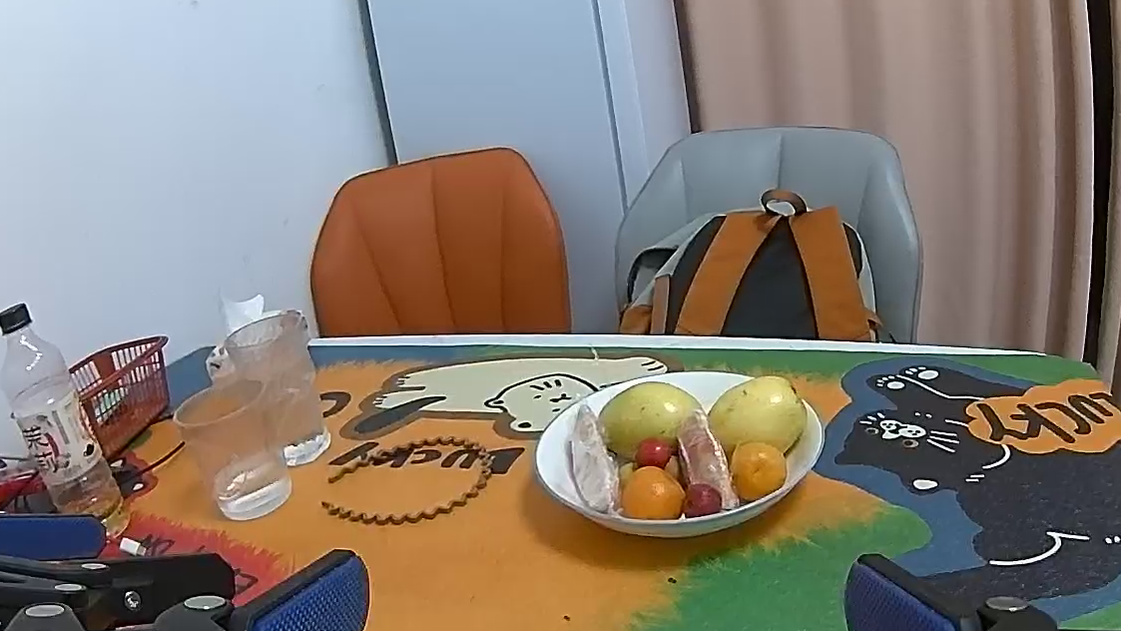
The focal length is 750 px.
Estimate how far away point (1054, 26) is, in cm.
130.5
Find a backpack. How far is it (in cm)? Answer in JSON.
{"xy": [784, 267], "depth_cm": 98.6}
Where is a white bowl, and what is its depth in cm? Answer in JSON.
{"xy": [557, 465], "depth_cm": 53.8}
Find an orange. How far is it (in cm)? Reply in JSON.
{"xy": [651, 496], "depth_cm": 47.2}
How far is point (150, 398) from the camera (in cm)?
80.2
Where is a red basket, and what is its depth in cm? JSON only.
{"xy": [119, 383], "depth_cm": 72.4}
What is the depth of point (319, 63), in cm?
127.3
